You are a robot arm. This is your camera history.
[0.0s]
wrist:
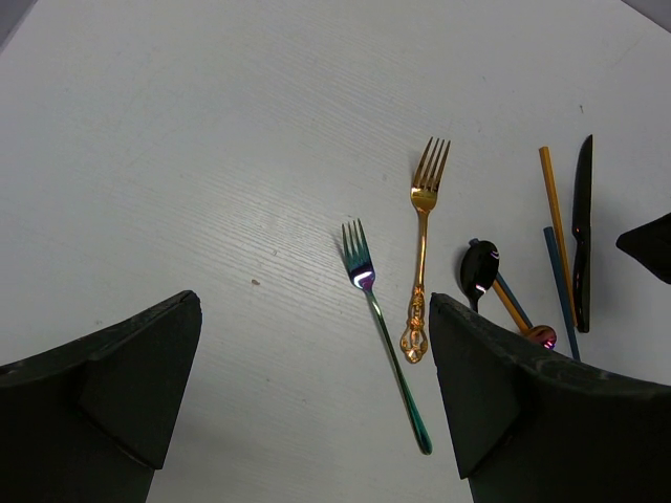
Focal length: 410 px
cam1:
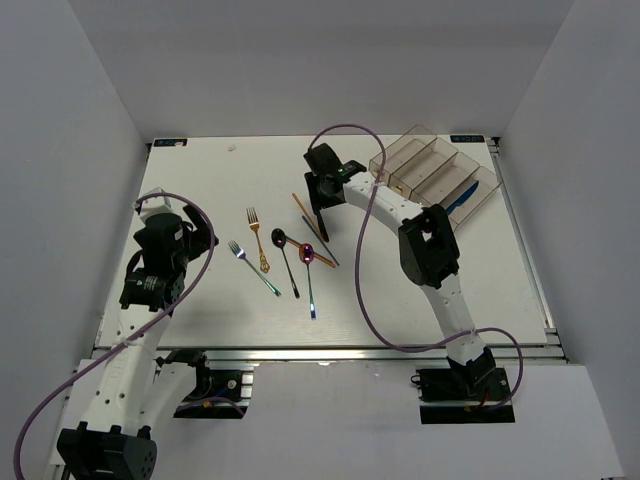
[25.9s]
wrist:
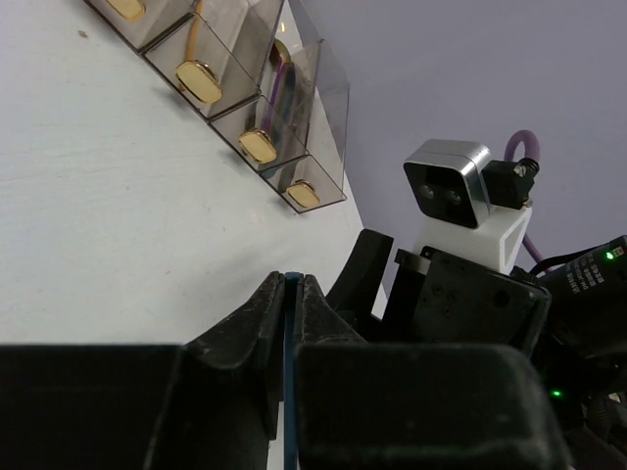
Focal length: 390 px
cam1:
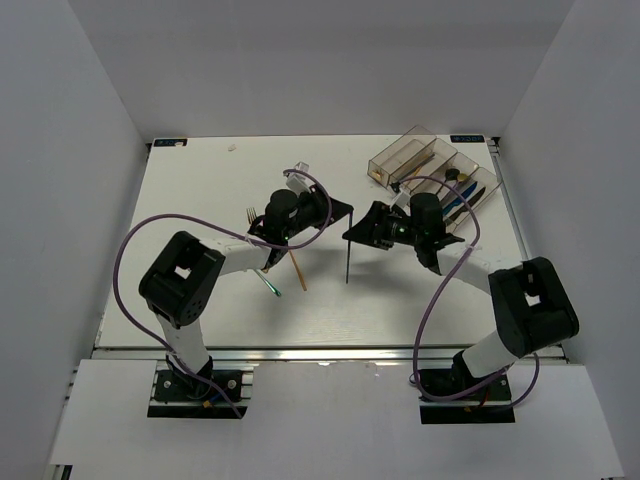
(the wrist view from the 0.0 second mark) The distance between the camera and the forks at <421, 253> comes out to thirty-eight centimetres.
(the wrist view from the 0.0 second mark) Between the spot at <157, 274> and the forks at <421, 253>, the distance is twenty-three centimetres.
